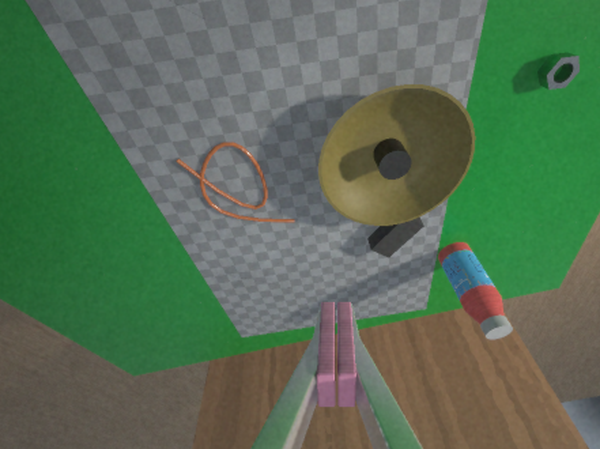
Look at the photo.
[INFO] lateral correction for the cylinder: Right
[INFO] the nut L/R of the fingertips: Right
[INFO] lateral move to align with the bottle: Right 16.9 cm
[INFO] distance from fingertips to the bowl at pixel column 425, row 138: 21.8 cm
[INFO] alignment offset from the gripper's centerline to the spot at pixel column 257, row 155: Left 7.7 cm, up 4.0 cm
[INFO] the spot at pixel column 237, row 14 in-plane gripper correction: Left 7.3 cm, up 15.1 cm
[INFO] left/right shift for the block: Right 7.1 cm
